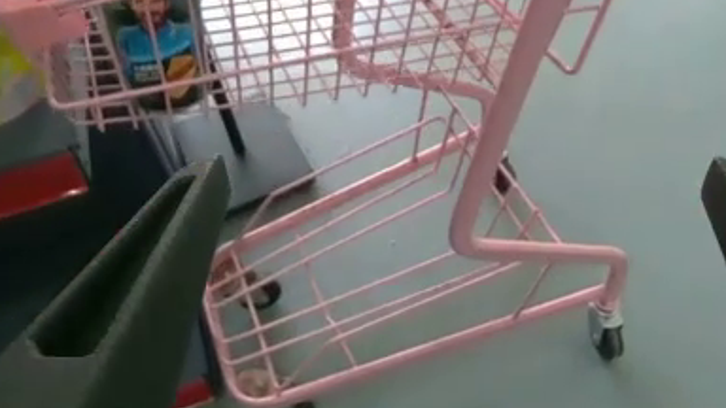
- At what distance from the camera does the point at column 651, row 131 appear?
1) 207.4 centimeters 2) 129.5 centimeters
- 2
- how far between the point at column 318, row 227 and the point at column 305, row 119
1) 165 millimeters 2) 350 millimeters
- 2
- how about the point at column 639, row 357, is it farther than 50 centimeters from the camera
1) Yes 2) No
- 1
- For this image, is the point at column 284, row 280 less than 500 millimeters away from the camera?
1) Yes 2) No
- 2
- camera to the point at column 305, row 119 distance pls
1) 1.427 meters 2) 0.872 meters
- 1
